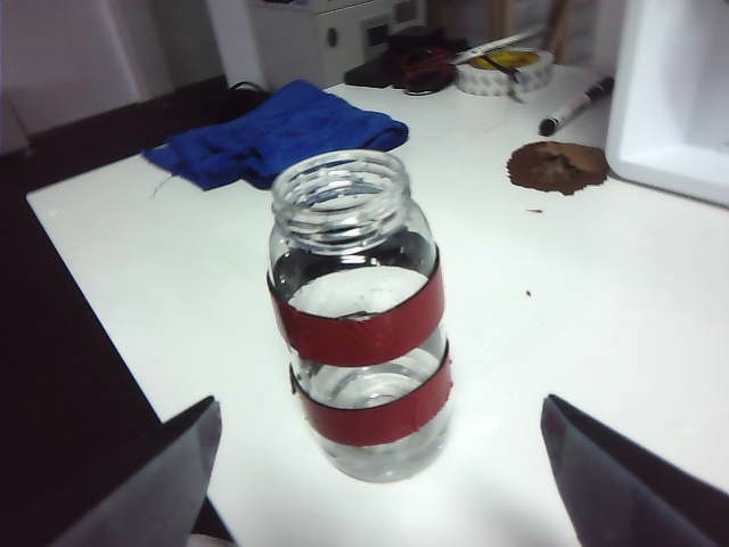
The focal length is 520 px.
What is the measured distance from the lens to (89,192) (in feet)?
1.713

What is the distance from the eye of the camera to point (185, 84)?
12.098ft

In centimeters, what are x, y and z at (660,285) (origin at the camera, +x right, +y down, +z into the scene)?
(16.9, 0.8, 30.4)

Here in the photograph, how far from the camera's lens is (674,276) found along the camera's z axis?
0.309 meters

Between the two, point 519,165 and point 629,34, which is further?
point 519,165

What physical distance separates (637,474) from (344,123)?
1.592 ft

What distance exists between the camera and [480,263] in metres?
0.341

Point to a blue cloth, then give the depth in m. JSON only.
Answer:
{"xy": [279, 141], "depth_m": 0.458}

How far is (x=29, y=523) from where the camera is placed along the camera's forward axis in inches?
2.84

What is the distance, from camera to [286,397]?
10.61 inches

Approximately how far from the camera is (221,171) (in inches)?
19.33

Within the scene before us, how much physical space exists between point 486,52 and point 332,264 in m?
0.575

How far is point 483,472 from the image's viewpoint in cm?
22.2

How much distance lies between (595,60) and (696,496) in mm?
702

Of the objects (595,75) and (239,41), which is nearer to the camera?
(595,75)

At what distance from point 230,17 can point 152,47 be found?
5.525 ft

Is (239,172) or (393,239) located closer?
(393,239)

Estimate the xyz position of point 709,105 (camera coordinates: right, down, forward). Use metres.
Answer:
(0.243, -0.120, 0.373)
